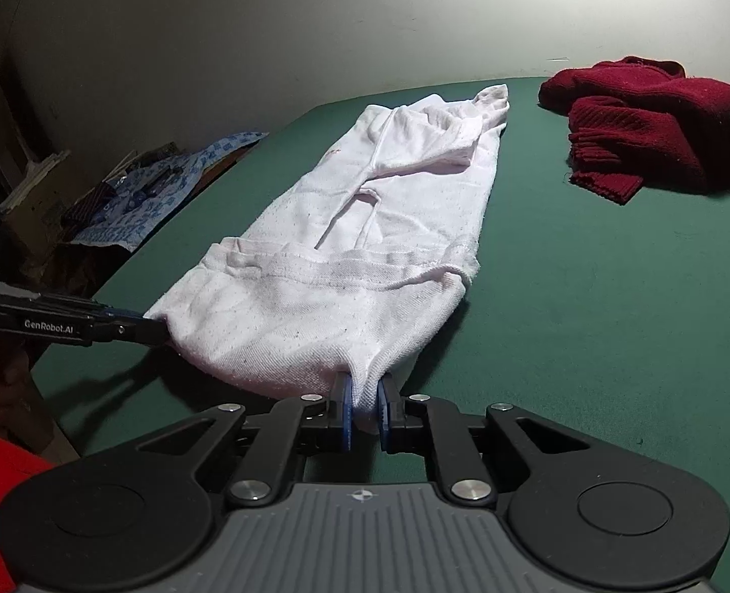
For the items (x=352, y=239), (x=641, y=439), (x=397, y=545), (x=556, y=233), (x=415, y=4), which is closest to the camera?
(x=397, y=545)

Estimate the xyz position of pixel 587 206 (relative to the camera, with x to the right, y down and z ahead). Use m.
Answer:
(0.182, -0.073, 0.265)

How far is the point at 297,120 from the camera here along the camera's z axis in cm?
75.2

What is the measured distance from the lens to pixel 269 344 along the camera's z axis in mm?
187

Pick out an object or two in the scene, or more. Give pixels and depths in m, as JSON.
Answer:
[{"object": "red sweater", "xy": [653, 121], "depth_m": 0.239}]

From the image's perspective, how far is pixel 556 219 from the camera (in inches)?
10.44

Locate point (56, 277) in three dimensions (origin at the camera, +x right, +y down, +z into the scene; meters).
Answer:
(-1.149, -0.067, 1.060)

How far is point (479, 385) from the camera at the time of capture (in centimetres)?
18.9

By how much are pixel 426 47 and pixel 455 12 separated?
0.320 feet

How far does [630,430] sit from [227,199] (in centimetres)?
54.2

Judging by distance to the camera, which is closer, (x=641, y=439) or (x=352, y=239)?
(x=641, y=439)

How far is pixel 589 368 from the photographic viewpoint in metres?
0.171

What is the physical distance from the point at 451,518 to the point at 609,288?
0.690 ft

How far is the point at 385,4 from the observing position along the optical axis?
1.895 ft

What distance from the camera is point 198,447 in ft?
0.224

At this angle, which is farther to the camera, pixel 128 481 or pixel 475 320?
pixel 475 320

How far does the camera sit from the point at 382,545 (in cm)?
4.6

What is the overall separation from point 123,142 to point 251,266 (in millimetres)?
1403
